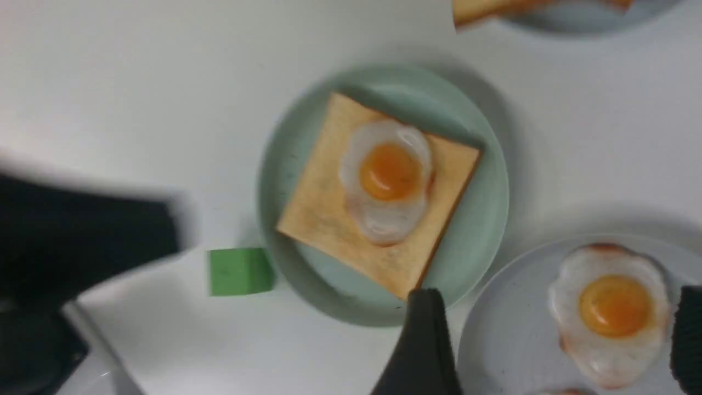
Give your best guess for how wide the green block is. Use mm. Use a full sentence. The breadth of the green block is about 47 mm.
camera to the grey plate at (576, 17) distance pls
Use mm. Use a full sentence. The range from the camera to the grey plate at (576, 17) is 336 mm.
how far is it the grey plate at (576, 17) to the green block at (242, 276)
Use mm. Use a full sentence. The vector from the grey plate at (576, 17) to the green block at (242, 276) has a length of 300 mm.
